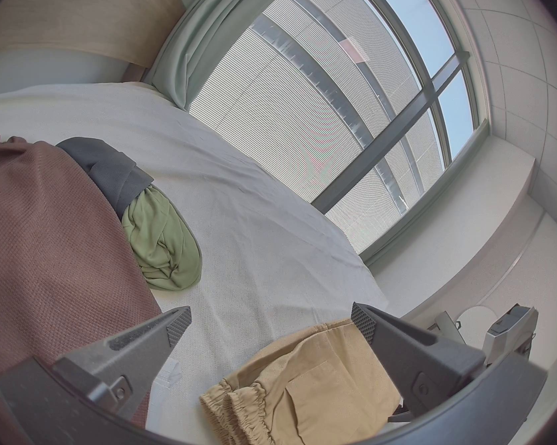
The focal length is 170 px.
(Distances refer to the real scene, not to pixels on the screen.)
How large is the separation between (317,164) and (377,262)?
57.32 inches

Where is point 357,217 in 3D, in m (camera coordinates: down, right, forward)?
(-0.057, 0.822, 1.716)

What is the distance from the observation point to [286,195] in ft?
3.185

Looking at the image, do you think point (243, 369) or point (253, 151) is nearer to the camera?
point (243, 369)

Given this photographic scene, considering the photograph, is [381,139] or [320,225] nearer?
[320,225]

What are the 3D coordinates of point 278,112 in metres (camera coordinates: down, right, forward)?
(-0.729, 0.005, 1.026)

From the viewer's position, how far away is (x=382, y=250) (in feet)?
6.217

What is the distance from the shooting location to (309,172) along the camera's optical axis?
1406 millimetres

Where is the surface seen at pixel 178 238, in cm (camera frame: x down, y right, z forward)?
(2.0, -12.4, 19.3)

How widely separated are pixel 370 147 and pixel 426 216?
45.82 inches

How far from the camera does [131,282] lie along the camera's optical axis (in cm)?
12.6

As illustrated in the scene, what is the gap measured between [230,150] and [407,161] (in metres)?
1.714

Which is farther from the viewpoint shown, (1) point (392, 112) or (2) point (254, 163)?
(1) point (392, 112)

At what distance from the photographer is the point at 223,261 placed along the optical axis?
273mm

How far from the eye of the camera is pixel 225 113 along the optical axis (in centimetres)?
93.4

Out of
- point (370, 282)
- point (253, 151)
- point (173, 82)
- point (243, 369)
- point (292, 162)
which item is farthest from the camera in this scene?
point (292, 162)

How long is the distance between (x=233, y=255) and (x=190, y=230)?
0.318 feet

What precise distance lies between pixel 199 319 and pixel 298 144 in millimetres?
1277

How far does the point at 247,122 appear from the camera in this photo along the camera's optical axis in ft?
3.317

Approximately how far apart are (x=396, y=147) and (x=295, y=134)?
0.995 m

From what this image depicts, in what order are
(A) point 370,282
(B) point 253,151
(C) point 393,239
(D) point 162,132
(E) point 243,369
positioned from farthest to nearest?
1. (C) point 393,239
2. (B) point 253,151
3. (A) point 370,282
4. (D) point 162,132
5. (E) point 243,369

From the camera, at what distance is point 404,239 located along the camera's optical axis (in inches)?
71.19

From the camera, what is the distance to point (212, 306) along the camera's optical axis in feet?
0.657
